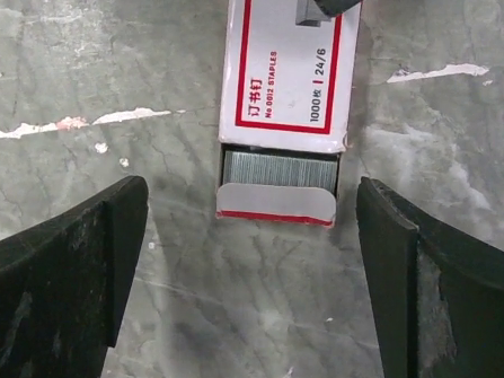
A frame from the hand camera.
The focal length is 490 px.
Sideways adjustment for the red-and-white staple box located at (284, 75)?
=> 10 mm right
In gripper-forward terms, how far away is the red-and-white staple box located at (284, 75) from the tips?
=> 20 mm
